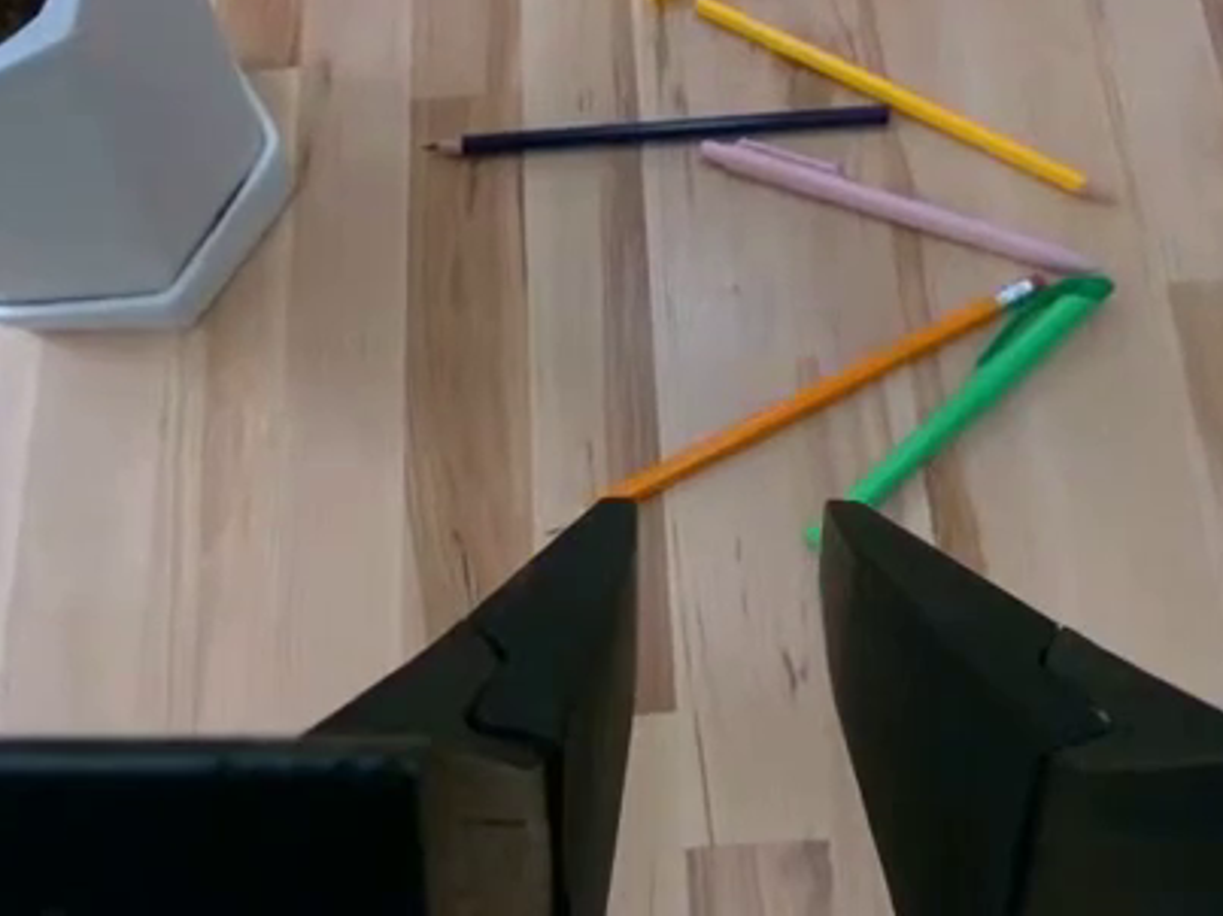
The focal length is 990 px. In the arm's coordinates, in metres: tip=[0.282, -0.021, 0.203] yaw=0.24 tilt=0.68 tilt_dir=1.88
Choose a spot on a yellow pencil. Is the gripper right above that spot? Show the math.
Yellow pencil: at (720, 16)
Going straight down, the gripper lands at: (727, 657)
Gap right in the picture: about 0.003 m
Gap up in the picture: about 0.242 m
Picture right, in the arm's axes = (cos(yaw), sin(yaw)) = (cos(0.24), sin(0.24)) = (0.971, 0.238)
Picture up, in the arm's axes = (-sin(yaw), cos(yaw)) = (-0.238, 0.971)
Move = gap right * picture right + gap up * picture up = 0.003 * (0.971, 0.238) + 0.242 * (-0.238, 0.971) = (-0.055, 0.236) m
Target = tip + move = (0.282, -0.021) + (-0.055, 0.236) = (0.227, 0.215) m
Length of the move = sqrt((-0.055)^2 + 0.236^2) = 0.242 m
Lined up (within 0.02 m)? 0.242 >= 0.02, so no
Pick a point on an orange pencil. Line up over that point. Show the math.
Orange pencil: at (820, 395)
Going straight down, the gripper lands at: (727, 657)
Gap right in the picture: about 0.034 m
Gap up in the picture: about 0.087 m
Picture right, in the arm's axes = (cos(yaw), sin(yaw)) = (cos(0.24), sin(0.24)) = (0.971, 0.238)
Picture up, in the arm's axes = (-sin(yaw), cos(yaw)) = (-0.238, 0.971)
Move = gap right * picture right + gap up * picture up = 0.034 * (0.971, 0.238) + 0.087 * (-0.238, 0.971) = (0.012, 0.093) m
Target = tip + move = (0.282, -0.021) + (0.012, 0.093) = (0.294, 0.072) m
Length of the move = sqrt(0.012^2 + 0.093^2) = 0.094 m
Already lined up (within 0.02 m)? 0.094 >= 0.02, so no
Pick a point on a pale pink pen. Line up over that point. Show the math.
Pale pink pen: at (766, 162)
Going straight down, the gripper lands at: (727, 657)
Gap right in the picture: about 0.019 m
Gap up in the picture: about 0.177 m
Picture right, in the arm's axes = (cos(yaw), sin(yaw)) = (cos(0.24), sin(0.24)) = (0.971, 0.238)
Picture up, in the arm's axes = (-sin(yaw), cos(yaw)) = (-0.238, 0.971)
Move = gap right * picture right + gap up * picture up = 0.019 * (0.971, 0.238) + 0.177 * (-0.238, 0.971) = (-0.024, 0.176) m
Target = tip + move = (0.282, -0.021) + (-0.024, 0.176) = (0.258, 0.155) m
Length of the move = sqrt((-0.024)^2 + 0.176^2) = 0.178 m
Already lined up (within 0.02 m)? 0.178 >= 0.02, so no
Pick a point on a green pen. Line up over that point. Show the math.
Green pen: at (1051, 313)
Going straight down, the gripper lands at: (727, 657)
Gap right in the picture: about 0.114 m
Gap up in the picture: about 0.113 m
Picture right, in the arm's axes = (cos(yaw), sin(yaw)) = (cos(0.24), sin(0.24)) = (0.971, 0.238)
Picture up, in the arm's axes = (-sin(yaw), cos(yaw)) = (-0.238, 0.971)
Move = gap right * picture right + gap up * picture up = 0.114 * (0.971, 0.238) + 0.113 * (-0.238, 0.971) = (0.084, 0.137) m
Target = tip + move = (0.282, -0.021) + (0.084, 0.137) = (0.366, 0.116) m
Length of the move = sqrt(0.084^2 + 0.137^2) = 0.161 m
Already lined up (within 0.02 m)? 0.161 >= 0.02, so no
